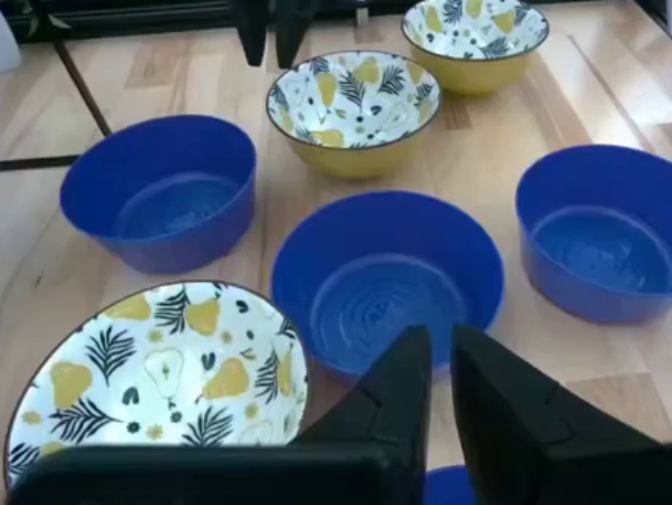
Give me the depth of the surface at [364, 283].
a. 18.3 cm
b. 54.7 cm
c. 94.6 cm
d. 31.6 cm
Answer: d
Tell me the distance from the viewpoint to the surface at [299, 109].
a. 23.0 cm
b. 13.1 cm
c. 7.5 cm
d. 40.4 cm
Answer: d
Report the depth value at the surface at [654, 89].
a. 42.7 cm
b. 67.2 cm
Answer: a
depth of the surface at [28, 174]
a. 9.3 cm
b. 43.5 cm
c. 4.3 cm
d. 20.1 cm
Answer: b
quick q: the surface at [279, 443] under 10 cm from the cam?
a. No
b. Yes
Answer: a
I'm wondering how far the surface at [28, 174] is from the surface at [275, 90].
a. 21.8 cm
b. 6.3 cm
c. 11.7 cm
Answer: a
